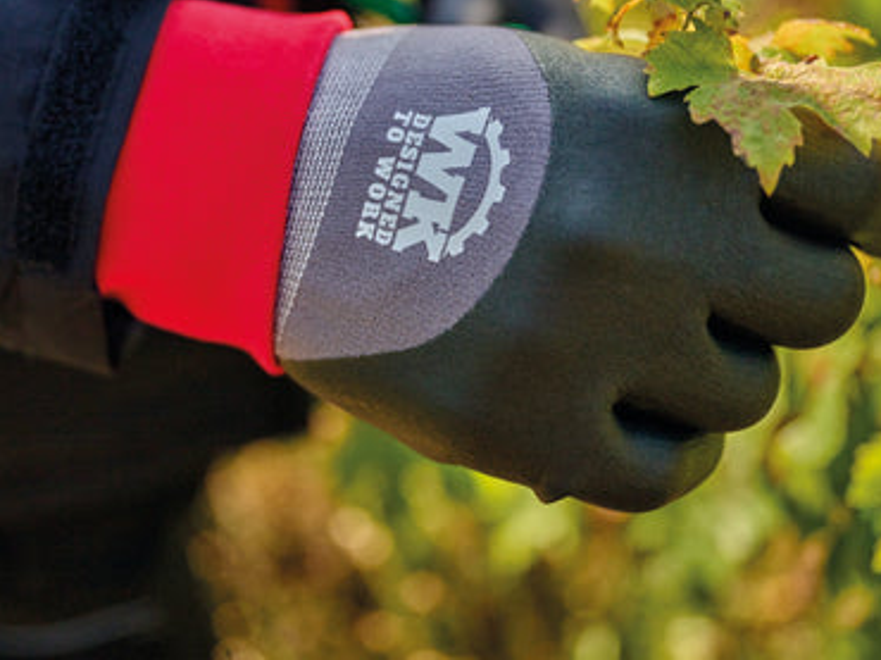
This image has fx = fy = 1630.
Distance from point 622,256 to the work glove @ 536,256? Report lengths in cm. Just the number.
2.1
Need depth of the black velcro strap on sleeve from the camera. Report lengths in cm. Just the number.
43.4
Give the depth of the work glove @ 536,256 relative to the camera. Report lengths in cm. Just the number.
40.6
